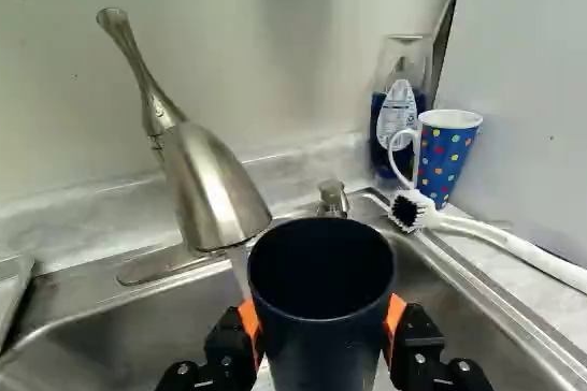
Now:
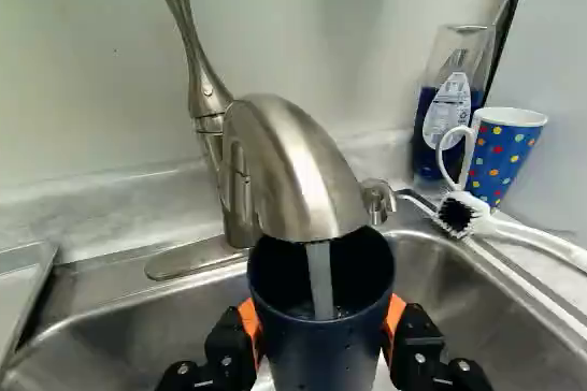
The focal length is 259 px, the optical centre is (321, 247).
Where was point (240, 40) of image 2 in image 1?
[193, 58]
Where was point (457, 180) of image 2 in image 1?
[411, 178]
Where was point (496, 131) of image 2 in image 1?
[435, 133]
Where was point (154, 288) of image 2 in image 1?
[127, 293]
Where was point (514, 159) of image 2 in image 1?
[454, 158]
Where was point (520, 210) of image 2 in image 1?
[466, 203]
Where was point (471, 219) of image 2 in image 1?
[417, 215]
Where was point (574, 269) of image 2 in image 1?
[510, 255]
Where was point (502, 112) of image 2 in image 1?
[442, 115]
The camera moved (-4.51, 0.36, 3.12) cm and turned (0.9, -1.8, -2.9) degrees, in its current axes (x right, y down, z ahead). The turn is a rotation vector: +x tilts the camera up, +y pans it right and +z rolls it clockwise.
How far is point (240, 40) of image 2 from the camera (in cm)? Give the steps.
Match in image 1: (193, 58)
Lens distortion: small
With the camera's turn undone = (193, 58) rotated by (-0.9, 1.8, 2.9) degrees = (214, 61)
Parallax in x = 214 - 240 = -26 px
Pixels from centre = 214 - 321 = -107 px
Depth = (focal length * move right - pixels from centre * move ahead) / parallax = (259 * (-4.51) - (-107) * 3.12) / (-26) = (-1168.09 - (-333.84)) / (-26) = -834.25 / (-26) = 32.1 cm
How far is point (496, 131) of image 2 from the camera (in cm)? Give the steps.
Match in image 1: (435, 133)
Lens distortion: small
With the camera's turn undone = (435, 133) rotated by (-0.9, 1.8, 2.9) degrees = (450, 142)
Parallax in x = 450 - 496 = -46 px
Pixels from centre = 450 - 321 = 129 px
Depth = (focal length * move right - pixels from centre * move ahead) / parallax = (259 * (-4.51) - 129 * 3.12) / (-46) = (-1168.09 - 402.48) / (-46) = -1570.57 / (-46) = 34.1 cm
